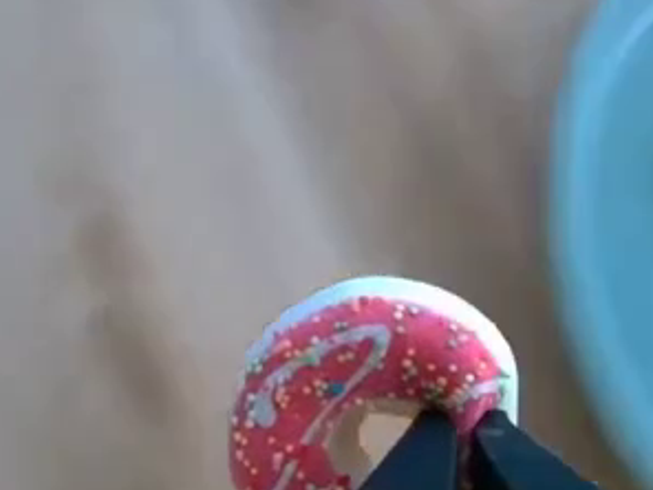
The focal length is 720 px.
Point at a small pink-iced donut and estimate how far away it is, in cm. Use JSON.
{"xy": [382, 345], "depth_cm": 10.3}
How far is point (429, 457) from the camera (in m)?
0.09
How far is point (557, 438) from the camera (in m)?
0.17
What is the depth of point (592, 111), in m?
0.17
